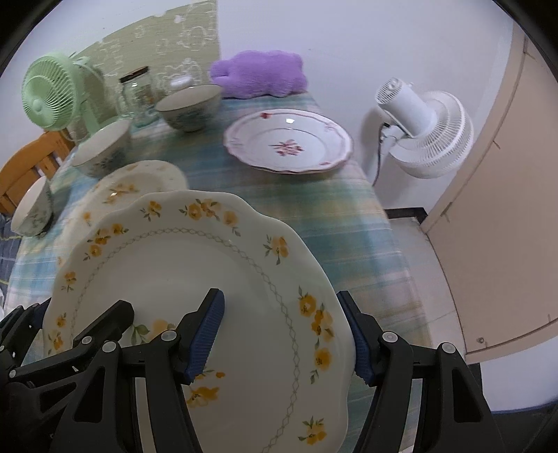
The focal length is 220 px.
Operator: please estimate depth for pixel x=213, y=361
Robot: From the lens, pixel x=213, y=361 is about 0.104 m away.
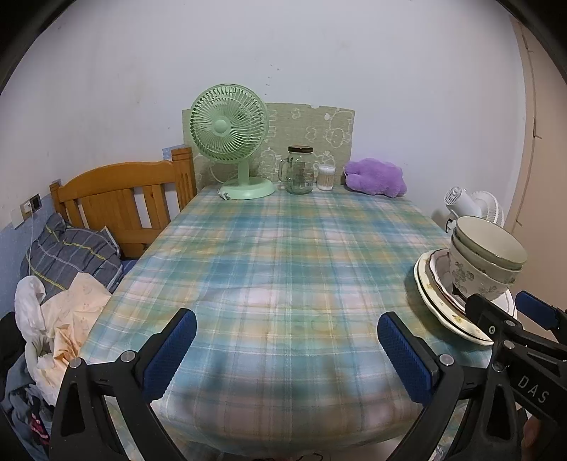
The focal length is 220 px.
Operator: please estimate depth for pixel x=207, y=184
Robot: From the lens, pixel x=207, y=184 is about 0.753 m away.
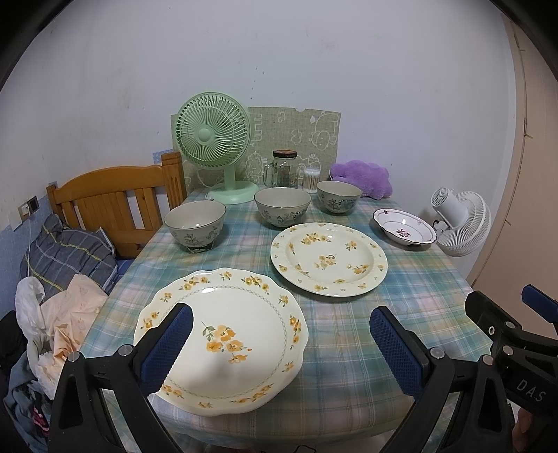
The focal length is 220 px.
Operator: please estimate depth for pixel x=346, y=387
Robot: From the lens, pixel x=346, y=387 is about 0.184 m away.
